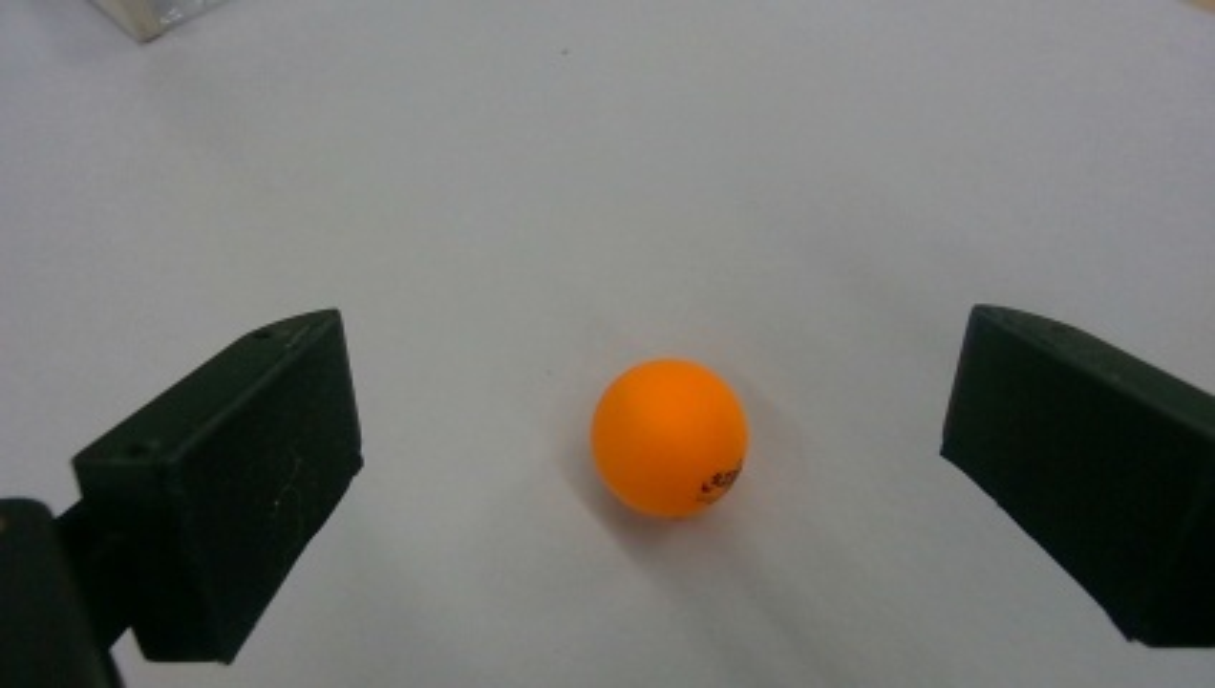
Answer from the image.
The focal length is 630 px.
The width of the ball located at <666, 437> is 3.9 cm.
